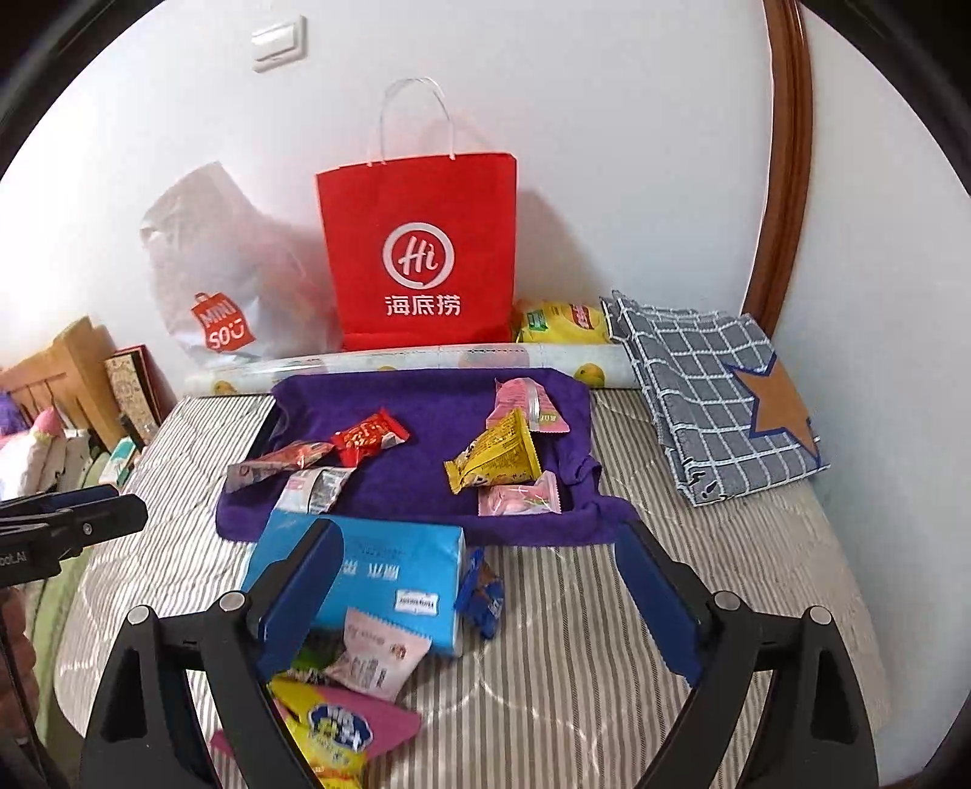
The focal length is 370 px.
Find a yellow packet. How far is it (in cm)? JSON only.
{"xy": [496, 461], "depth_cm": 31.7}
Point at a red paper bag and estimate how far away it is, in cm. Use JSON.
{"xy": [419, 255], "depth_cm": 40.2}
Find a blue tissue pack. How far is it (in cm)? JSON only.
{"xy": [376, 575], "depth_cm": 21.9}
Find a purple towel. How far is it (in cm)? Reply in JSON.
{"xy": [419, 480], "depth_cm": 35.0}
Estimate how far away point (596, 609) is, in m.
0.257
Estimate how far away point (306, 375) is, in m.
0.426
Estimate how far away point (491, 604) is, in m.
0.236
